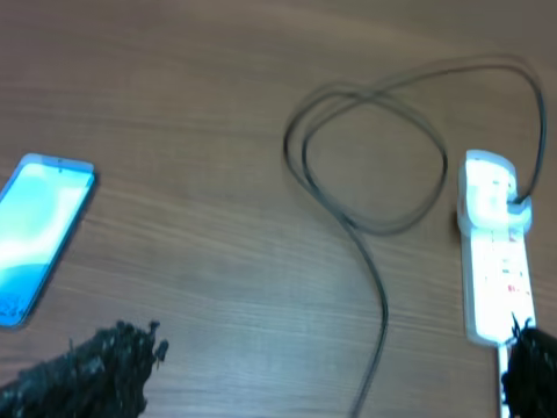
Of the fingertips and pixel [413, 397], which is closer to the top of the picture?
The fingertips
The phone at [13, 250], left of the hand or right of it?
Left
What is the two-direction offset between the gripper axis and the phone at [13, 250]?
0.293 metres left, then 0.105 metres down
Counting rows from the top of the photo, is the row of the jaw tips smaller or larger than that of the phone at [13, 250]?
Larger
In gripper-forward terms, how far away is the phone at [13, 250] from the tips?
0.219 metres
